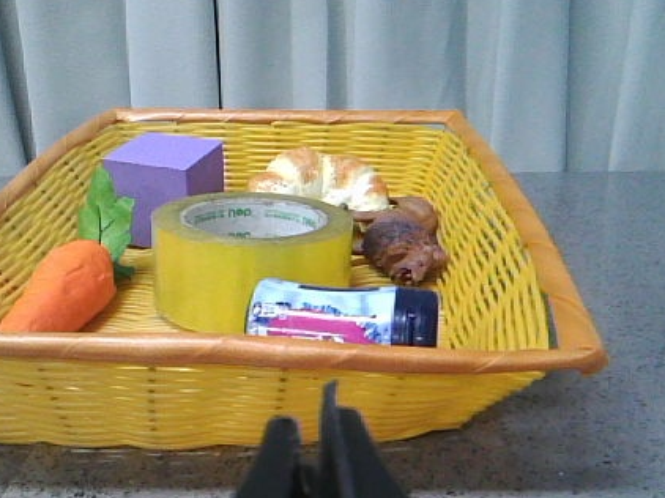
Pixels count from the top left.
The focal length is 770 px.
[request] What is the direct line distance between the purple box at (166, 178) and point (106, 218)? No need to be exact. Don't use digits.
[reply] Five centimetres
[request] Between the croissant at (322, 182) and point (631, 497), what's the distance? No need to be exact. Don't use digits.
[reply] Twenty-nine centimetres
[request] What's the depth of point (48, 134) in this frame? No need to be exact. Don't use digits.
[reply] Seventy-six centimetres
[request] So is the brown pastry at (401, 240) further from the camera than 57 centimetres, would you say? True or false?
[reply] False
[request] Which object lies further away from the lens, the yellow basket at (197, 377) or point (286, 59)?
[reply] Point (286, 59)
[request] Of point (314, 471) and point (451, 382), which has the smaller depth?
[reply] Point (314, 471)
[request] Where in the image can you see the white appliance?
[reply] Not in this picture
